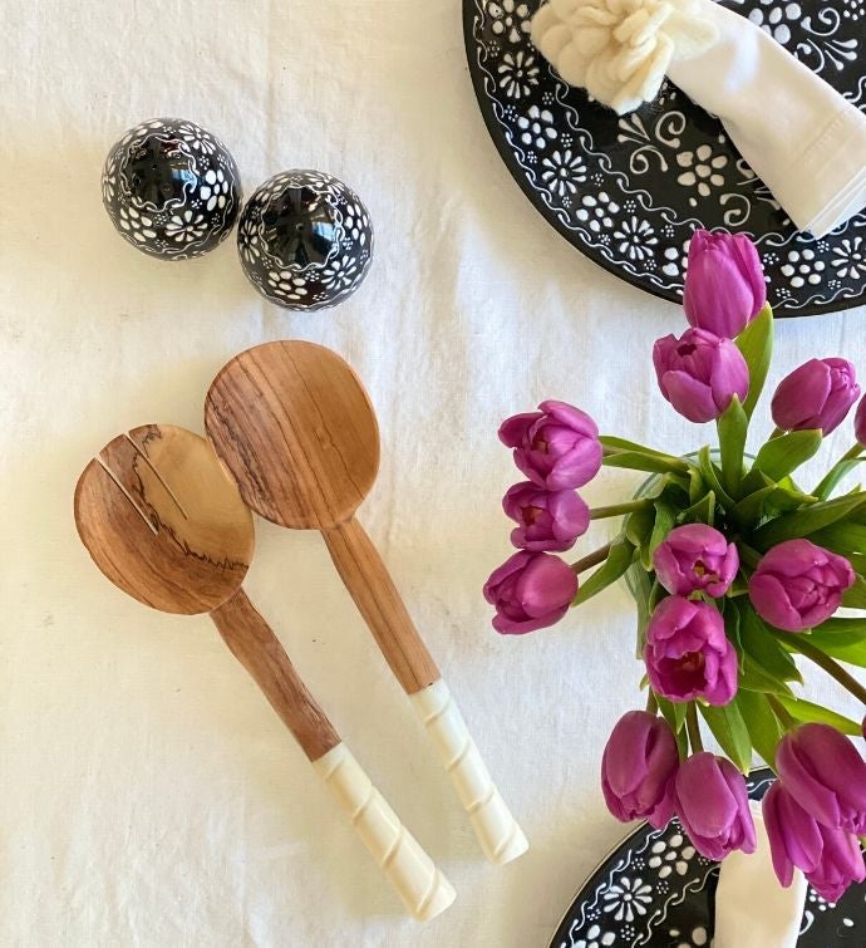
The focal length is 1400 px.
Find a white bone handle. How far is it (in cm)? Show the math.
Position in the image: (470, 775)
Edges: (427, 687), (511, 859)
Apparent span = √((511 - 427)² + (859 - 687)²) = 191 px
True span ≈ 9.6 cm
Distance from the camera = focal length × true span / apparent span = 1400 × 9.6 / 191 = 70.4 cm
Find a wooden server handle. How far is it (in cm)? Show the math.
Position in the image: (334, 761)
Edges: (226, 603), (439, 912)
Apparent span = √((439 - 226)² + (912 - 603)²) = 375 px
True span ≈ 18.7 cm
Distance from the camera = focal length × true span / apparent span = 1400 × 18.7 / 375 = 69.8 cm
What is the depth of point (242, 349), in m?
0.72
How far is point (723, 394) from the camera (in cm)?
52.2
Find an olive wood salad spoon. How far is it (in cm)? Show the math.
Position in the image: (321, 489)
Edges: (250, 349), (513, 858)
Apparent span = √((513 - 250)² + (858 - 349)²) = 573 px
True span ≈ 28.7 cm
Distance from the camera = focal length × true span / apparent span = 1400 × 28.7 / 573 = 70.1 cm
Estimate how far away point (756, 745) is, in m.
0.56
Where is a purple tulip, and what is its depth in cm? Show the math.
Position in the image: (640, 769)
Edges: (639, 711), (640, 819)
Apparent span = √((640 - 639)² + (819 - 711)²) = 108 px
True span ≈ 4.2 cm
Distance from the camera = focal length × true span / apparent span = 1400 × 4.2 / 108 = 54.4 cm
